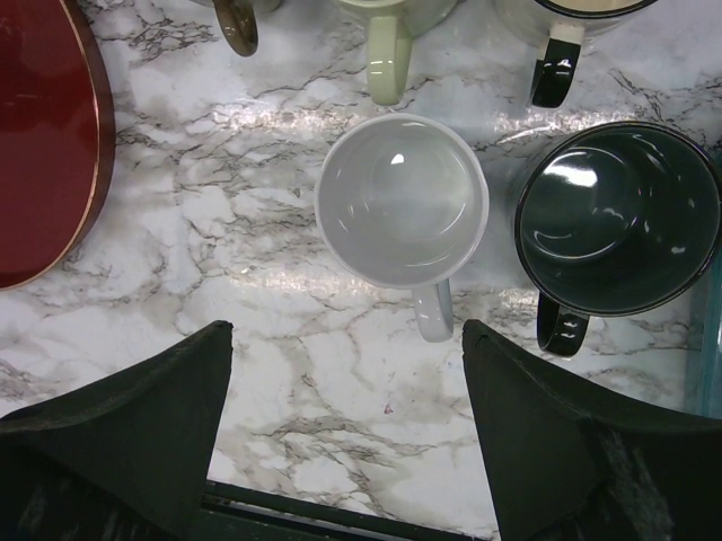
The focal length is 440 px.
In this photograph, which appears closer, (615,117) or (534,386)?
(534,386)

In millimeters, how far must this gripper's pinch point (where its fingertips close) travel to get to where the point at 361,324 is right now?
191

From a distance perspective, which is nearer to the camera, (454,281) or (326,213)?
(326,213)

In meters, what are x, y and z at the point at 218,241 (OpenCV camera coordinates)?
(-0.114, -0.024, 0.345)

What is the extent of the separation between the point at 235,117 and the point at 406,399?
9.75 inches

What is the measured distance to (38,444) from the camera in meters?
0.06

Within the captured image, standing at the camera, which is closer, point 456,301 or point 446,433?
point 456,301

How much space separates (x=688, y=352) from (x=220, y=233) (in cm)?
34.4

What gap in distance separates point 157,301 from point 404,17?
291mm

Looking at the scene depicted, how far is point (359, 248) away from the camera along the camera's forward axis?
9.73 inches

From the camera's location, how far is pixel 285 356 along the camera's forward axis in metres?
0.36

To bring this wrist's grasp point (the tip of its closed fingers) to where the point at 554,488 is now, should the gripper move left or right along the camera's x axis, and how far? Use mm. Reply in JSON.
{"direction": "right", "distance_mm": 39}

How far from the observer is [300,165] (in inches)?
12.42

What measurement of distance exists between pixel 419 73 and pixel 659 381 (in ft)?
0.87

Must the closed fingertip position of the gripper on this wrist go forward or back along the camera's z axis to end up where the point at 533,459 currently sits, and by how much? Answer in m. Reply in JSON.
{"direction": "back", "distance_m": 0.062}

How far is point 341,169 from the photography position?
0.23 m

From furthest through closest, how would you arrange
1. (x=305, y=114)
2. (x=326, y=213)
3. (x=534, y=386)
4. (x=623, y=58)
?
(x=305, y=114) > (x=623, y=58) > (x=326, y=213) > (x=534, y=386)

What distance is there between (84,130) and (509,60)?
1.030 ft

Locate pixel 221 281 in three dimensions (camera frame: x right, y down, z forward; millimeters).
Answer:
(-114, 7, 354)

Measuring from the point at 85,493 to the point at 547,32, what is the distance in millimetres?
249

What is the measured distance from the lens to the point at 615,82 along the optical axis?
0.26 metres

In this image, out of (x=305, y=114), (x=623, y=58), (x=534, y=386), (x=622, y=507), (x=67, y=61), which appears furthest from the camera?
(x=67, y=61)

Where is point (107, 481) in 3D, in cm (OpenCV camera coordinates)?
(-4.5, 3.7, 7.6)

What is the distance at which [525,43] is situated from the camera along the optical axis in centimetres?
26.6

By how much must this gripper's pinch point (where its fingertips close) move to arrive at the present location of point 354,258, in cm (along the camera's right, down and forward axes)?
(0.1, -2.7, 8.8)

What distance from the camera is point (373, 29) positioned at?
0.21m

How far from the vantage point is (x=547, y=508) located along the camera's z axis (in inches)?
3.15
